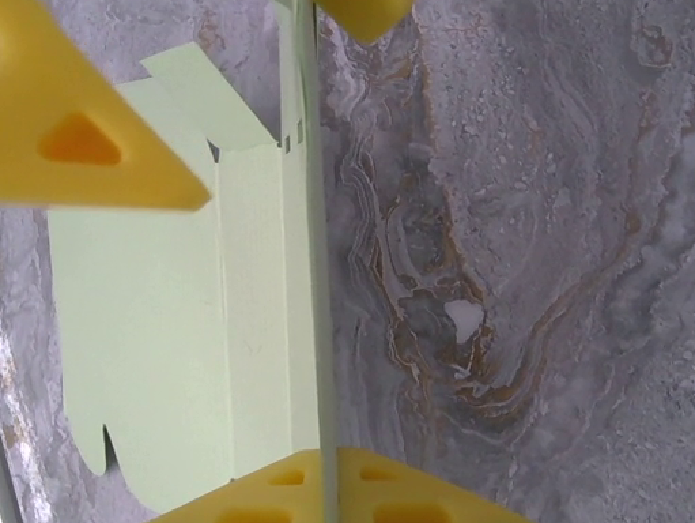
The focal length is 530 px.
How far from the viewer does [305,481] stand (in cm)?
7.9

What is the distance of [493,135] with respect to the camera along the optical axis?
0.907 feet

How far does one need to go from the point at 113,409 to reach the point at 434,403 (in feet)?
0.602

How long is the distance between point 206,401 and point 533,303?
17.6 cm

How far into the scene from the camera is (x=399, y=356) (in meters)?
0.277

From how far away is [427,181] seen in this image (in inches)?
11.06

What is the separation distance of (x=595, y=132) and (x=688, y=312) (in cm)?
9.6

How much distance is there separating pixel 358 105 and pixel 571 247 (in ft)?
0.435

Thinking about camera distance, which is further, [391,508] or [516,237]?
[516,237]

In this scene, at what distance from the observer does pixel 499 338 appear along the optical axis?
268mm

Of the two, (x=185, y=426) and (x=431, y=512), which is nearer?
(x=431, y=512)

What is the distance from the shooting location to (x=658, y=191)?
10.22 inches

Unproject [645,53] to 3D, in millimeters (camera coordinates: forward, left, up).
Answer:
(265, -145, 101)

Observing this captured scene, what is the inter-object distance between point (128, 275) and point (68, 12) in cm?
17.9

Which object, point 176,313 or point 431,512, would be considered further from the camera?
point 176,313

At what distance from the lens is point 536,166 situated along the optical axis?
0.890ft

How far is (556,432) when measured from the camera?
26.0 cm

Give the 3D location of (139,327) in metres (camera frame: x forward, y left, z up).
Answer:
(0.293, 0.117, -0.037)

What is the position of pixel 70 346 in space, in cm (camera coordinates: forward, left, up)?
(31.2, 16.8, -5.1)

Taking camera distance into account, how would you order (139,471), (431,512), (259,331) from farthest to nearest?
(139,471)
(259,331)
(431,512)

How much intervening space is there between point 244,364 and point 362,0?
0.227 m

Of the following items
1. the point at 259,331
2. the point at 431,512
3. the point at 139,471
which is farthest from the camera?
the point at 139,471

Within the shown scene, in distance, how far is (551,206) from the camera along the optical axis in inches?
10.57
